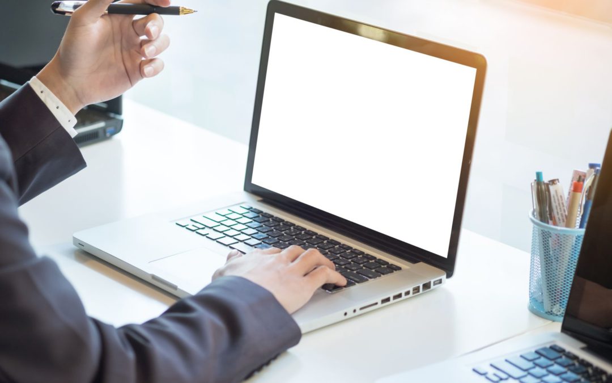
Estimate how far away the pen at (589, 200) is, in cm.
151.2
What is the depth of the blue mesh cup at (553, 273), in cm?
152.4
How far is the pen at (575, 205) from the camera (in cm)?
151.3
